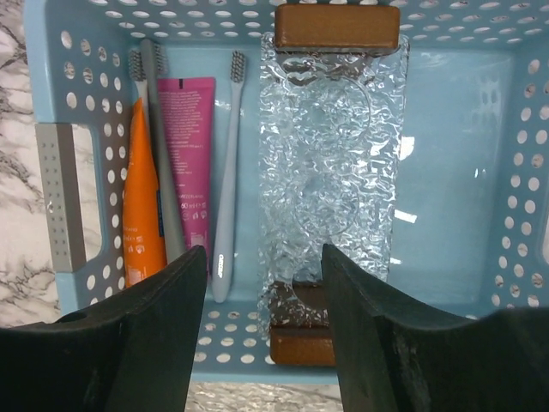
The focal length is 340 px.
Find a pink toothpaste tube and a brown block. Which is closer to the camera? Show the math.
Pink toothpaste tube: pixel (185, 98), depth ≈ 23.2 cm
Brown block: pixel (305, 27), depth ≈ 15.6 cm
Comparison: 15.6 < 23.2
Answer: brown block
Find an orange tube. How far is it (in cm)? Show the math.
Position in the image: (143, 236)
Endpoints: (124, 193), (158, 190)
Span in the image = √((158 − 124)² + (193 − 190)²) = 34 px
Physical span ≈ 2.1 cm
Distance from the camera = focal length × physical span ÷ span in the image = 340 × 2.1 ÷ 34 = 21.0 cm
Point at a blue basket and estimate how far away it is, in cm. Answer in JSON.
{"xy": [472, 251], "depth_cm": 26.0}
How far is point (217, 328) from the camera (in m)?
0.233
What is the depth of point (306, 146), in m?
0.178
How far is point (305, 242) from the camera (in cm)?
18.9
